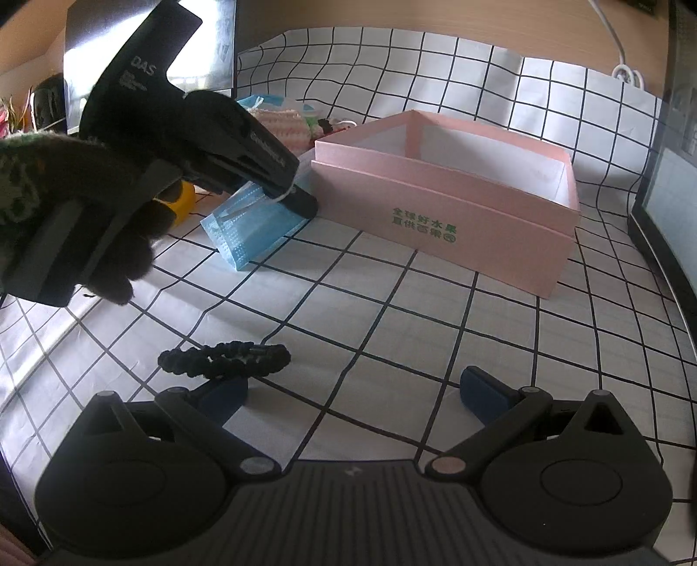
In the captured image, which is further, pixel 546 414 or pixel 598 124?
pixel 598 124

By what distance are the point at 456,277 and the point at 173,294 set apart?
197 mm

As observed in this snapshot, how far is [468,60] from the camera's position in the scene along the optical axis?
319 millimetres

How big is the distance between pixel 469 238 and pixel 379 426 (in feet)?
0.447

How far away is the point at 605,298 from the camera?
200 millimetres

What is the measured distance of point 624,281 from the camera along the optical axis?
0.706ft

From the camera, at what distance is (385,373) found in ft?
0.530

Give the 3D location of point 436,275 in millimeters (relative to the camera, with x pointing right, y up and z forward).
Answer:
(56, 12, 217)

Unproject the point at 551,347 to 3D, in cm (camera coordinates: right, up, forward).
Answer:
(11.9, -3.3, 16.9)

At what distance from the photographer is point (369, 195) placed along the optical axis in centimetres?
23.2

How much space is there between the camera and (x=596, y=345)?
0.167 metres

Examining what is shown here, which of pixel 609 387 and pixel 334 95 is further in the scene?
pixel 334 95

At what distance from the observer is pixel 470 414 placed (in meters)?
0.142

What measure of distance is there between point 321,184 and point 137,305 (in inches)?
6.66

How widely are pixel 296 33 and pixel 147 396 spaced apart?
0.542m

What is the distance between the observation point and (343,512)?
1.75 inches

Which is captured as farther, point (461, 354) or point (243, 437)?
point (461, 354)

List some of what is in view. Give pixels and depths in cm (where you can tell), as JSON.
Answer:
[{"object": "black hair tie", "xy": [227, 359]}, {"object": "mask", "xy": [251, 224], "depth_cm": 21.9}, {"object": "dark screen", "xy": [667, 208]}, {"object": "open pink box", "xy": [436, 204], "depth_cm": 20.8}, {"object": "checked tablecloth", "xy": [436, 327], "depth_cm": 18.4}]
